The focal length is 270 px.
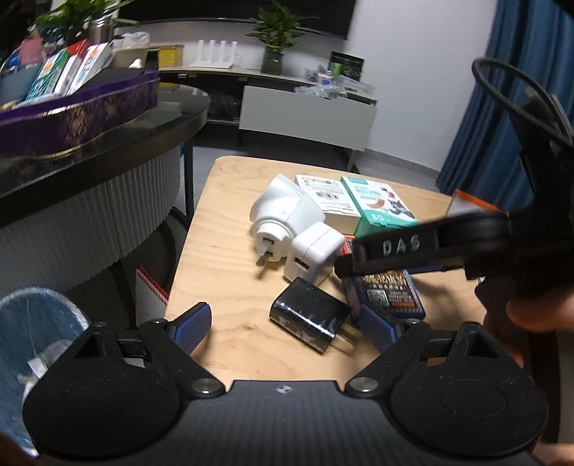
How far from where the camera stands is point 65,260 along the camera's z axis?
275 millimetres

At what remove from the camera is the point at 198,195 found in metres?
1.002

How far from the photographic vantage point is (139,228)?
0.394 metres

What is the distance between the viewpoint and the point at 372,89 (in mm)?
1389

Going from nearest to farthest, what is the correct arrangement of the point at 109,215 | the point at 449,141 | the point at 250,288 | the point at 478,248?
the point at 478,248, the point at 250,288, the point at 109,215, the point at 449,141

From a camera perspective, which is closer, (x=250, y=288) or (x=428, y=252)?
(x=428, y=252)

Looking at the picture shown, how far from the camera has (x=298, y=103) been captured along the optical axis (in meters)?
1.066

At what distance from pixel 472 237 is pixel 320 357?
11.9 centimetres

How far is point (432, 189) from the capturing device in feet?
5.284

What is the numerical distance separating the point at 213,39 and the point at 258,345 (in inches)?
64.76

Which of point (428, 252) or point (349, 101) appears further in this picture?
point (349, 101)

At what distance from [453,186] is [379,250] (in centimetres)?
174.0

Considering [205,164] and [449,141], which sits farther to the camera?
[449,141]

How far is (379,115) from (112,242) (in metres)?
1.676

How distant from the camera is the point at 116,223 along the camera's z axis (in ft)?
1.104

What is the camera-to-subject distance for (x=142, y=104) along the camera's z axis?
298mm

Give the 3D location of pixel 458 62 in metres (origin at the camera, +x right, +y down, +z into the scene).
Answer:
(1.122, -1.189, 1.158)

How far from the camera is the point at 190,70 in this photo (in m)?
1.021

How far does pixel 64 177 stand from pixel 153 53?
0.486 m

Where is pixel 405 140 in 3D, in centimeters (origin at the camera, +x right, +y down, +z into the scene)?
(82.3, -72.0, 160.9)

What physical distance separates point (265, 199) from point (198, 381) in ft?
0.556

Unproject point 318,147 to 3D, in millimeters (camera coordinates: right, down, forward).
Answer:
(206, -621, 1618)

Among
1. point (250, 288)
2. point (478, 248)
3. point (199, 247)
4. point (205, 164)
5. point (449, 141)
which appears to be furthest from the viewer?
point (449, 141)
